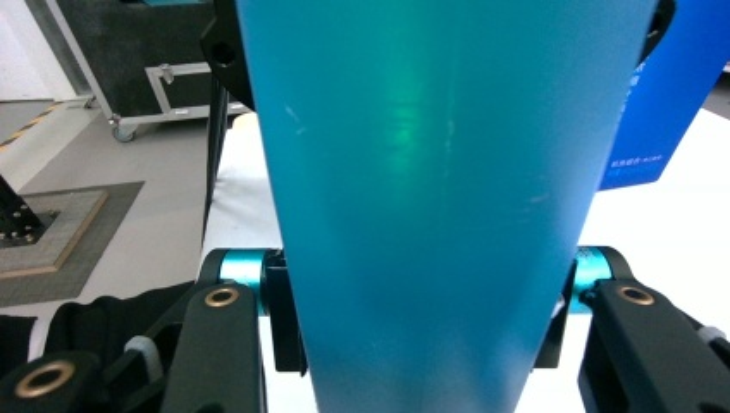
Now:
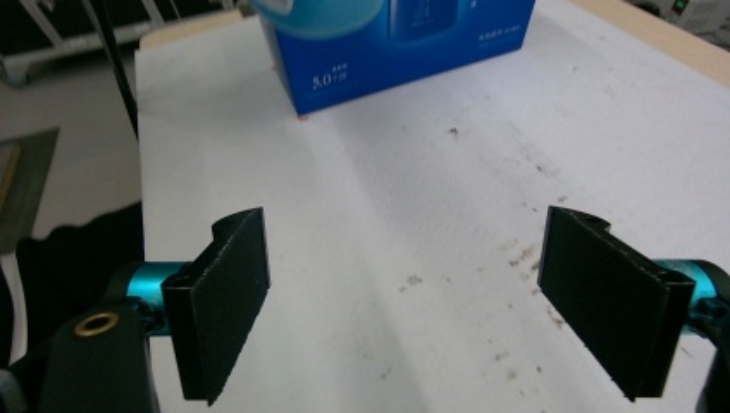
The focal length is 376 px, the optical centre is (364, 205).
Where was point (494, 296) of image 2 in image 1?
out of view
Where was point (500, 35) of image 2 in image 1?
[636, 163]
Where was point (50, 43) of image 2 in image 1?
[160, 111]
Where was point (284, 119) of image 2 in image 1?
hidden
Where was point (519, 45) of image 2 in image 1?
[657, 177]
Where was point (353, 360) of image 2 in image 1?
out of view
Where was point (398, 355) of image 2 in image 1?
out of view
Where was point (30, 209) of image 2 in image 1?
[96, 252]
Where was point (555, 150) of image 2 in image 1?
out of view
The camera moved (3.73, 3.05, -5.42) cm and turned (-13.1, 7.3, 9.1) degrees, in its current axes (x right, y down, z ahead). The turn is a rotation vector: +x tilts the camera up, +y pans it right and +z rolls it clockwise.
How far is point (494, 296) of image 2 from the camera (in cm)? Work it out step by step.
Match in image 1: out of view, so can't triangulate
Depth by eye ≈ 22.9 cm
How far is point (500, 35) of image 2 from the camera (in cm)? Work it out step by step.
Match in image 1: (636, 163)
Lens distortion: small
Corrected for the turn = (636, 163) rotated by (13.1, -7.3, -9.1) degrees = (567, 40)
Parallax in x = 567 − 500 = 67 px
Pixels from centre = 567 − 364 = 203 px
Depth = (focal length × move right − pixels from centre × move ahead) ÷ parallax = (376 × 3.73 − 203 × (-5.42)) ÷ 67 = (1402.48 − (-1100.26)) ÷ 67 = 2502.74 ÷ 67 = 37.4 cm
